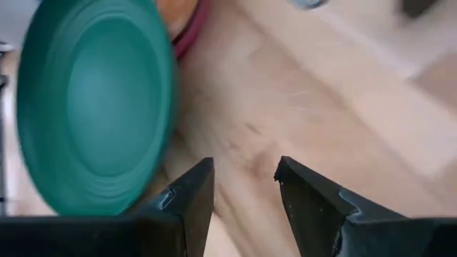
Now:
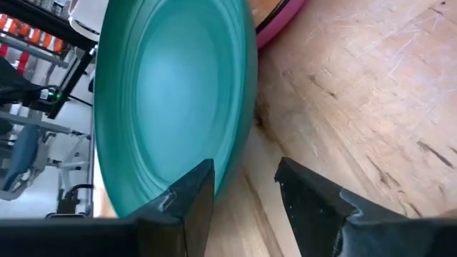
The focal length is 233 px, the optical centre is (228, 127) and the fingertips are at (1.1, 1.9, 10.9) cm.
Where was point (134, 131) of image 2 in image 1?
[65, 133]
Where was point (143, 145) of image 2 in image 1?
[76, 146]
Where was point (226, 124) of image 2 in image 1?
[156, 121]
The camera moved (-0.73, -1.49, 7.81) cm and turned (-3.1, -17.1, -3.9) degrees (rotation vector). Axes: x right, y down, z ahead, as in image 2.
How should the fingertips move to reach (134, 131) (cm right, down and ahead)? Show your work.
Match in image 1: (65, 133)
Lens distortion: small, but there's too little parallax to triangulate reliably
Depth by eye ≈ 24.2 cm
Right of the camera = (x - centre x) * depth / focal length = (134 - 228) * 24.2 / 233 = -9.8 cm
Down from the camera = (y - centre y) * depth / focal length = (131 - 127) * 24.2 / 233 = 0.4 cm
From the fingertips = (right, down, depth) - fingertips = (-9.8, 0.4, 24.2) - (1.1, 1.9, 10.9) = (-10.9, -1.5, 13.3) cm
If I closed now, would that point be between the fingertips? no
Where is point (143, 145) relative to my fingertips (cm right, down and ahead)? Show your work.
Match in image 1: (76, 146)
Lens distortion: small, but there's too little parallax to triangulate reliably
Depth by eye ≈ 22.9 cm
Right of the camera = (x - centre x) * depth / focal length = (143 - 228) * 22.9 / 233 = -8.4 cm
Down from the camera = (y - centre y) * depth / focal length = (145 - 127) * 22.9 / 233 = 1.8 cm
From the fingertips = (right, down, depth) - fingertips = (-8.4, 1.8, 22.9) - (1.1, 1.9, 10.9) = (-9.5, -0.1, 12.0) cm
If I closed now, would that point be between the fingertips? no
